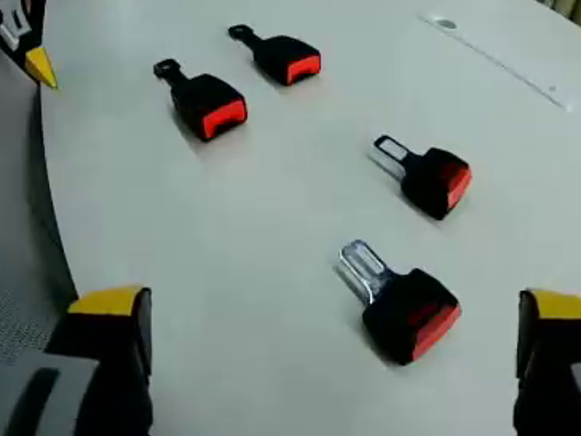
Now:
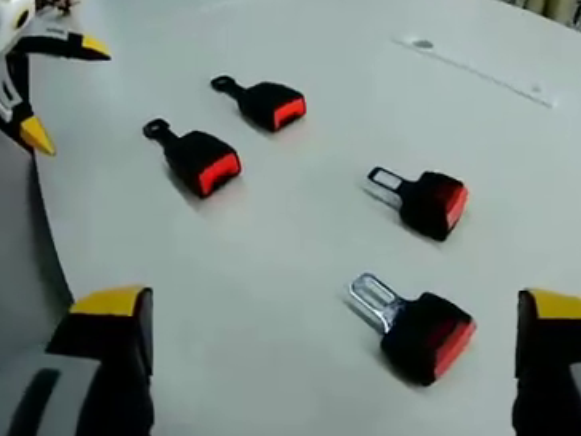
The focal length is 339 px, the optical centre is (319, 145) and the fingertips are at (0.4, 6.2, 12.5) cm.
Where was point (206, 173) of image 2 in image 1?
[211, 117]
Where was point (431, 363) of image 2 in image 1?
[412, 342]
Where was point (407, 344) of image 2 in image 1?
[390, 319]
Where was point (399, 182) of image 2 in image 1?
[405, 154]
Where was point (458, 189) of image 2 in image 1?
[463, 170]
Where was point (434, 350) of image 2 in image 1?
[417, 330]
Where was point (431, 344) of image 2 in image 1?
[415, 323]
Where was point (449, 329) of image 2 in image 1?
[434, 310]
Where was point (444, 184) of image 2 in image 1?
[450, 163]
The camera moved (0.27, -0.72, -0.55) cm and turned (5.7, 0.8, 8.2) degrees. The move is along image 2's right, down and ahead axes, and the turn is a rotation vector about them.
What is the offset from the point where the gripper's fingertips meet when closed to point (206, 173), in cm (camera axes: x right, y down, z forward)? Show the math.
Same point in image 1: (211, 117)
Lens distortion: small
Corrected for the turn = (211, 117) rotated by (-5.7, -0.8, -8.2) degrees = (205, 167)
Parallax in y = 167 - 173 = -6 px, too small to triangulate
Depth by eye ≈ 27.9 cm
Right of the camera ≈ -9.7 cm
Down from the camera ≈ 2.4 cm
From the fingertips = (right, down, depth) - fingertips = (-9.7, 2.4, 27.9) - (0.4, 6.2, 12.5) = (-10.1, -3.8, 15.4) cm
Would closing now pinch that exact spot? no
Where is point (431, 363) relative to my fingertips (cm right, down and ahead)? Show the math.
Same point in image 1: (412, 342)
Lens distortion: too large to triangulate
Depth by eye ≈ 15.4 cm
Right of the camera ≈ 6.3 cm
Down from the camera ≈ 12.3 cm
From the fingertips = (right, down, depth) - fingertips = (6.3, 12.3, 15.4) - (0.4, 6.2, 12.5) = (5.9, 6.1, 2.9) cm
Would closing now pinch that exact spot? no
